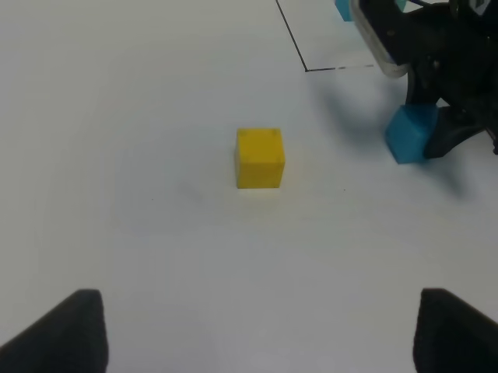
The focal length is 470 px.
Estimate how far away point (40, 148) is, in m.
0.453
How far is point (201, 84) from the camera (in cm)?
52.3
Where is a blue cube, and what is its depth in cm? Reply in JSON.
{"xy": [410, 128], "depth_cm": 45.0}
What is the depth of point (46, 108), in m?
0.484
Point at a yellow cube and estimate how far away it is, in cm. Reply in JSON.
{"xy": [260, 157], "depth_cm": 41.2}
